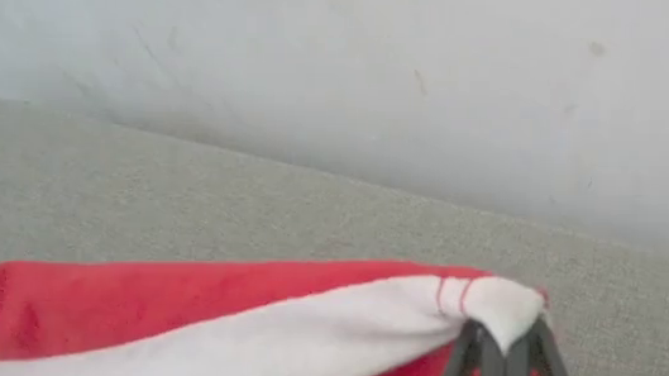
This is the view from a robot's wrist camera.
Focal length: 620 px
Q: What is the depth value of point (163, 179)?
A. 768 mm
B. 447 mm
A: B. 447 mm
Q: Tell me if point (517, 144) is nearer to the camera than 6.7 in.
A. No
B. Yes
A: A. No
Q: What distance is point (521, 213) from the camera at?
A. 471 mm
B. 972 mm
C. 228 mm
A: A. 471 mm
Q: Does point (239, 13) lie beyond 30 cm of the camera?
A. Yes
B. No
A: A. Yes
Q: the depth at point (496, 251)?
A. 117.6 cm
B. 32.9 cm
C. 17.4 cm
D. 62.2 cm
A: B. 32.9 cm
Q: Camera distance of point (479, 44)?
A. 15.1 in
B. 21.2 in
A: A. 15.1 in
